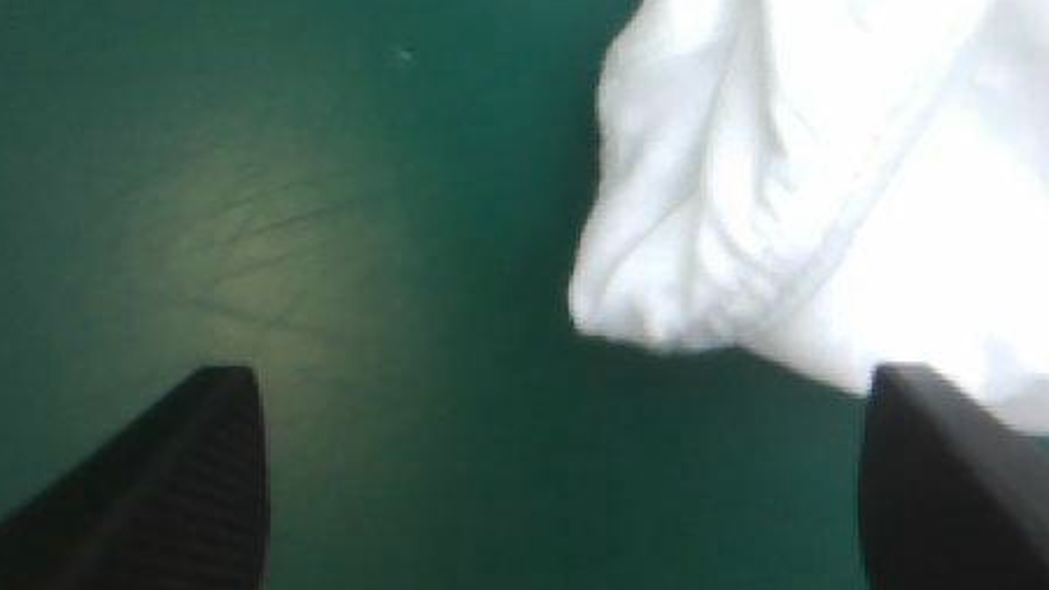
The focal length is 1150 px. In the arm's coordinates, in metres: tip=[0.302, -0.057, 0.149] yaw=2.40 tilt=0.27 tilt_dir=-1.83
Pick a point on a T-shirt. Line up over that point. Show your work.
T-shirt: at (942, 87)
Going straight down, the gripper lands at: (616, 304)
Gap right in the picture ≈ 0.048 m
Gap up in the picture ≈ 0.030 m
Picture right, in the arm's axes = (cos(yaw), sin(yaw)) = (cos(2.40), sin(2.40)) = (-0.737, 0.675)
Picture up, in the arm's axes = (-sin(yaw), cos(yaw)) = (-0.675, -0.737)
Move = gap right · picture right + gap up · picture up = 0.048 · (-0.737, 0.675) + 0.030 · (-0.675, -0.737) = (-0.056, 0.010) m
Goal = tip + move = (0.302, -0.057) + (-0.056, 0.010) = (0.246, -0.047) m
Length of the move = √((-0.056)² + 0.010²) = 0.057 m
Lined up already (within 0.02 m)? 0.057 ≥ 0.02, so no
